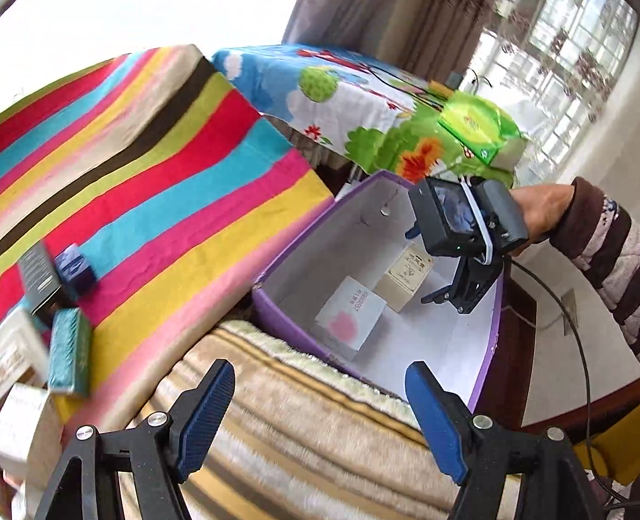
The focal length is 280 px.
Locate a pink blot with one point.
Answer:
(349, 320)

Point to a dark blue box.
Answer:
[75, 269]

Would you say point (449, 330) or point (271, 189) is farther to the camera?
point (449, 330)

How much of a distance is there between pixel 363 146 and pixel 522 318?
1298 millimetres

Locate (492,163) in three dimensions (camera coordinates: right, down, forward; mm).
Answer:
(271, -160, 362)

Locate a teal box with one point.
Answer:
(68, 349)

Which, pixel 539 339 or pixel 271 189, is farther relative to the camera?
pixel 539 339

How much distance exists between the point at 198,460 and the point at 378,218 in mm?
457

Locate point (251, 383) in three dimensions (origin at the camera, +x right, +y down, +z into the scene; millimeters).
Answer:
(-42, 74, 153)

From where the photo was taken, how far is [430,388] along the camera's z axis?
85 mm

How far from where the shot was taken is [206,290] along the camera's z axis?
23.6 centimetres

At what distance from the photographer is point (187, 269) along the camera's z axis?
9.64 inches

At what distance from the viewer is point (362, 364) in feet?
1.061

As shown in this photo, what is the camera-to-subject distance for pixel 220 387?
9.1 cm

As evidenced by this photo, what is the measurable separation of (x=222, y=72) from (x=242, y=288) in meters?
0.547

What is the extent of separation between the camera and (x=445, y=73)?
97.1 centimetres

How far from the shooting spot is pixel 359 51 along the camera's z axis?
0.892 metres

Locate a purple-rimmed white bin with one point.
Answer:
(277, 308)

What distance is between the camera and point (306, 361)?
0.182 metres

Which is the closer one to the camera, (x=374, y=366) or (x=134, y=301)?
(x=134, y=301)

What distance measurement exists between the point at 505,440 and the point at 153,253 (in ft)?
0.980

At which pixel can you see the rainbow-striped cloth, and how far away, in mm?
(142, 192), 296 mm

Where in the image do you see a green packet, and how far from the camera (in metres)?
[481, 131], 0.354 metres
